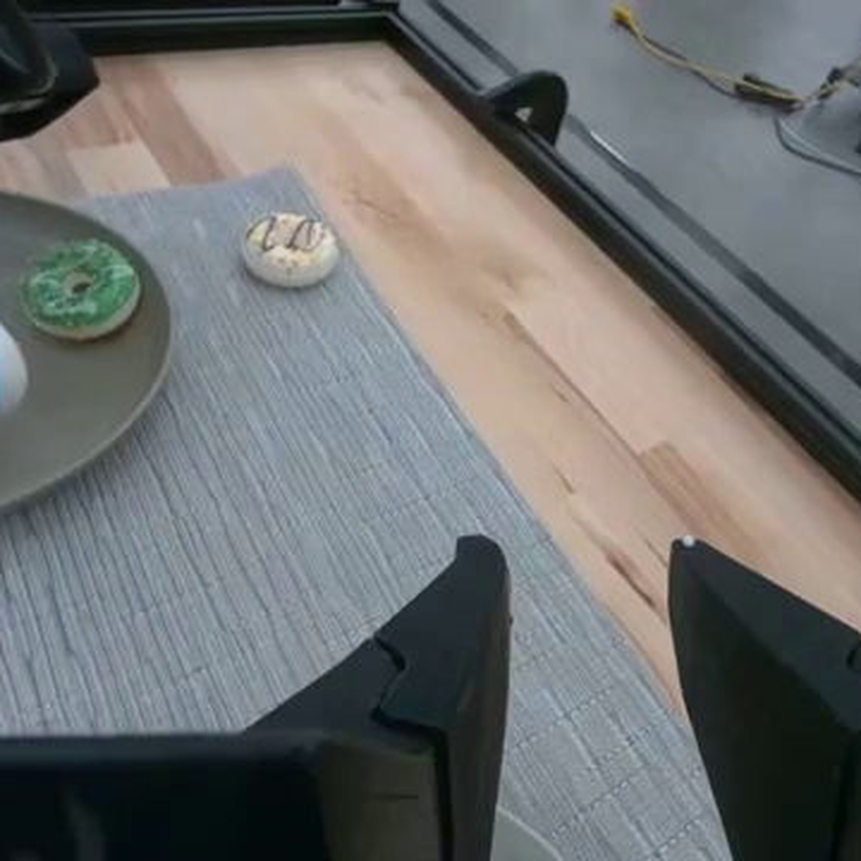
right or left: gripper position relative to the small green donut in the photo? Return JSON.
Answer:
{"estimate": "right"}
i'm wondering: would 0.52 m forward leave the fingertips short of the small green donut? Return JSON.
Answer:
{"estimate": false}
